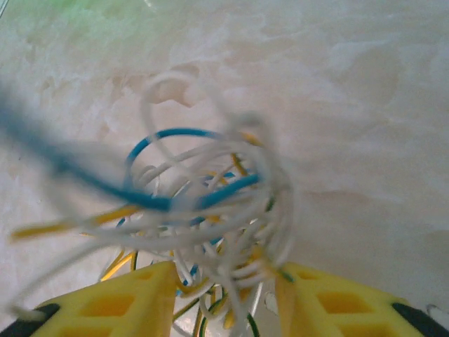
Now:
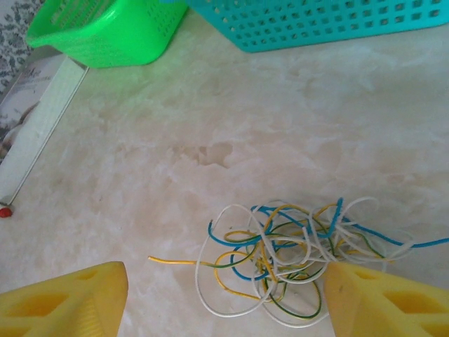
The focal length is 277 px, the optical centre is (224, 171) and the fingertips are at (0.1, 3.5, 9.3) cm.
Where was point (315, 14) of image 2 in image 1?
out of view
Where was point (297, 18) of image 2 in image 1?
out of view
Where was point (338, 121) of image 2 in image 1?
[394, 8]
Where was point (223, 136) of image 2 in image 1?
[185, 55]
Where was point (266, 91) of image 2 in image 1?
out of view
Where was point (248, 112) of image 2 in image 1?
[226, 11]
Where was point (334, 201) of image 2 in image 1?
[384, 166]
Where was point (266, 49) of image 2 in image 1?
out of view
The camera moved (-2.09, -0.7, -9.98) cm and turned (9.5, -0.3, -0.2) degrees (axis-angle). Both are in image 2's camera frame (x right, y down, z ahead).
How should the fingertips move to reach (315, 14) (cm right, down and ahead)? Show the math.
Match in image 1: out of view, so can't triangulate
Depth by eye ≈ 22.1 cm
Right of the camera ≈ 7.3 cm
Down from the camera ≈ -12.7 cm
Offset = (right, down, depth) − fingertips = (7.3, -12.7, 22.1) − (0.1, 3.5, 9.3) = (7.2, -16.2, 12.8) cm
Between the fingers? no
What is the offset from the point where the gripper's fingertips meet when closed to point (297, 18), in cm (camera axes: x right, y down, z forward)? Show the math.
Match in image 1: out of view, so can't triangulate
Depth by eye ≈ 23.1 cm
Right of the camera ≈ 6.2 cm
Down from the camera ≈ -12.9 cm
Offset = (right, down, depth) − fingertips = (6.2, -12.9, 23.1) − (0.1, 3.5, 9.3) = (6.1, -16.4, 13.8) cm
Between the fingers? no
